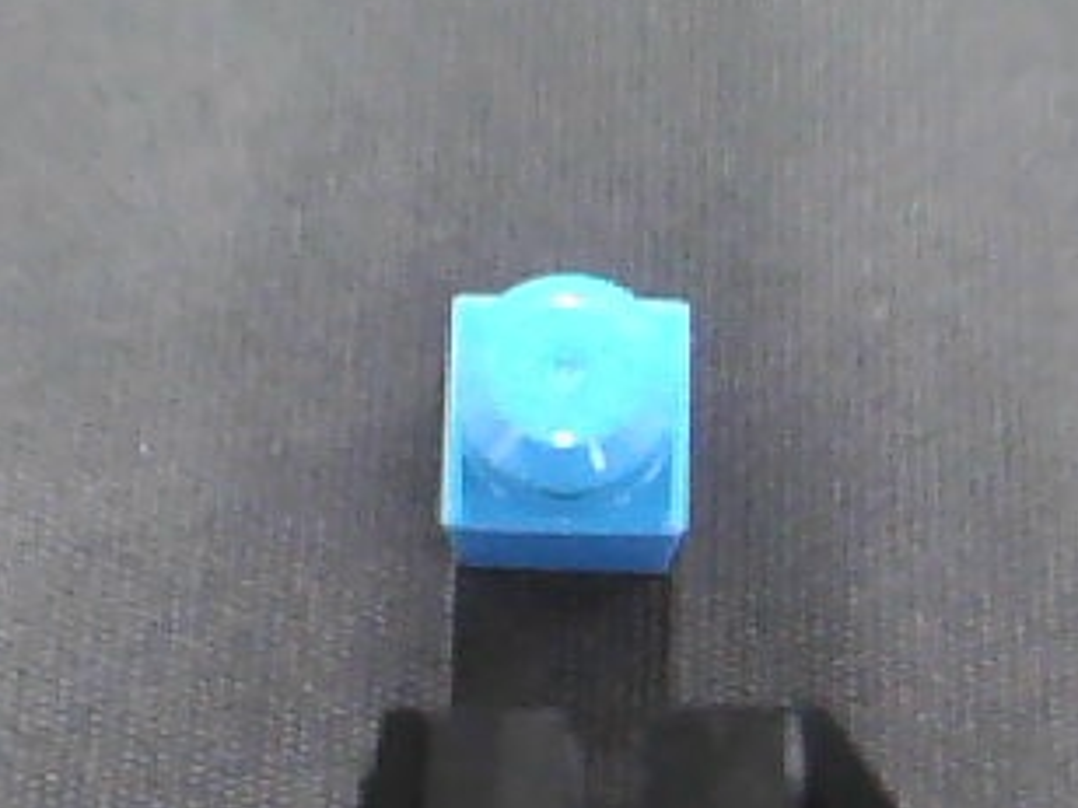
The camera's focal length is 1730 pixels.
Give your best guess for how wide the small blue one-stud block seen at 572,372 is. 3.1 cm
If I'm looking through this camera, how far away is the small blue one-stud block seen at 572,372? 22.1 cm
